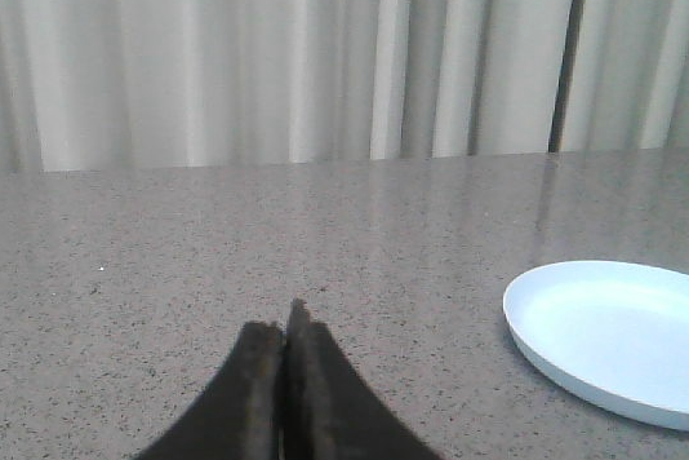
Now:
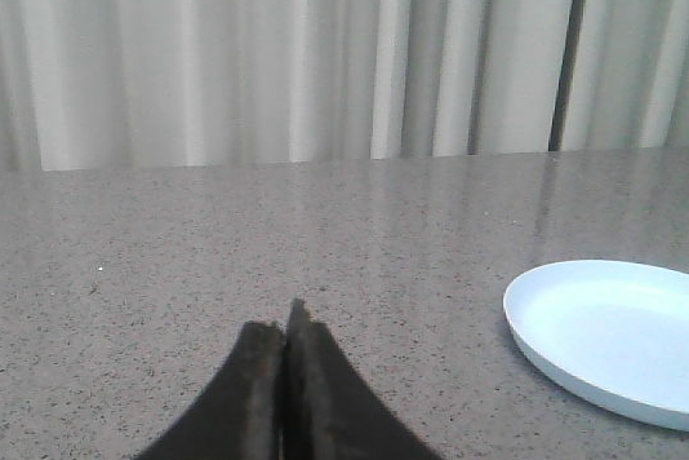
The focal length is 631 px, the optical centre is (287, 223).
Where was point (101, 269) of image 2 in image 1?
[102, 269]
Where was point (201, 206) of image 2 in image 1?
[202, 206]
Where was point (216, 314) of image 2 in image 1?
[216, 314]
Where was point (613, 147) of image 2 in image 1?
[613, 148]
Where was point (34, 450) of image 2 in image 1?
[35, 449]
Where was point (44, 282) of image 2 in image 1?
[45, 282]
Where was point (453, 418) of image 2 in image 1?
[453, 417]
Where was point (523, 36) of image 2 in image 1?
[523, 37]
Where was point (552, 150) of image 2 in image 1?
[552, 151]
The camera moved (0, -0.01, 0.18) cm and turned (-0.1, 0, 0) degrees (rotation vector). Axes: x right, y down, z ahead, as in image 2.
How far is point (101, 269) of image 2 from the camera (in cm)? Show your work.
In image 1: (102, 269)
Lens distortion: small
With the camera's turn undone = (102, 269) rotated by (0.1, 0, 0) degrees = (102, 268)
Shift in x = 102 − 101 = 1 px, too small to triangulate
Depth by eye ≈ 53.5 cm
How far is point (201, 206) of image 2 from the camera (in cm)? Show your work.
In image 1: (202, 206)
Lens distortion: small
With the camera's turn undone = (202, 206) rotated by (0.1, 0, 0) degrees = (202, 205)
Shift in x = 202 − 201 = 1 px, too small to triangulate
Depth by eye ≈ 66.9 cm
